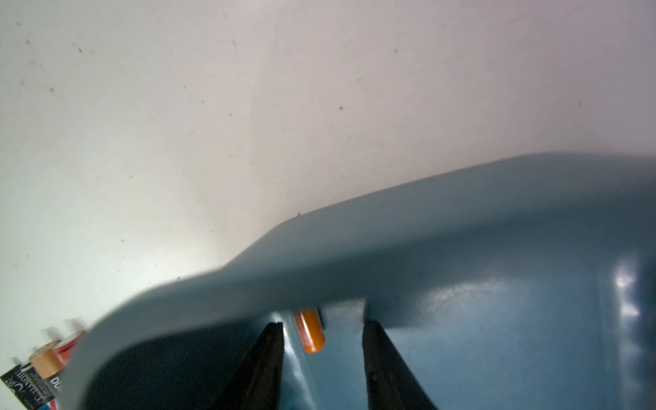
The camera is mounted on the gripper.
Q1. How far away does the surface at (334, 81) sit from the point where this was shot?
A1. 79 millimetres.

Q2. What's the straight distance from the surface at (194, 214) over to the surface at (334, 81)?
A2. 81 millimetres.

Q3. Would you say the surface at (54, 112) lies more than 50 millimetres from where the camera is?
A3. Yes.

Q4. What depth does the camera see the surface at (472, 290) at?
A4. 90 millimetres.

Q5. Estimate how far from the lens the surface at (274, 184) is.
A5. 94 millimetres.

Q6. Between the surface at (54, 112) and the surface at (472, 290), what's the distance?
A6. 193 millimetres.

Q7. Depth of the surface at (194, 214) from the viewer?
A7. 105 millimetres.

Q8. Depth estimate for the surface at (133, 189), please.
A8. 107 millimetres.

